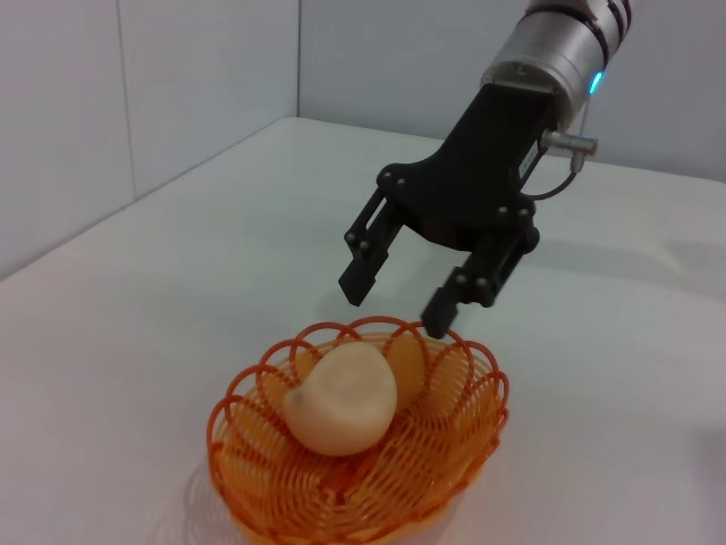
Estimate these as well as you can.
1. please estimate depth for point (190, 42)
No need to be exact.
67 cm
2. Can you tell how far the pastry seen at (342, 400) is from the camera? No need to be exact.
36 cm
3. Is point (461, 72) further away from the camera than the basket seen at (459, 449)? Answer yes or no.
yes
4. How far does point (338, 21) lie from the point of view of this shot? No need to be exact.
89 cm
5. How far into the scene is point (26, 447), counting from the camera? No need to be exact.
37 cm
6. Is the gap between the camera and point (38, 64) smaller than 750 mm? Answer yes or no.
yes
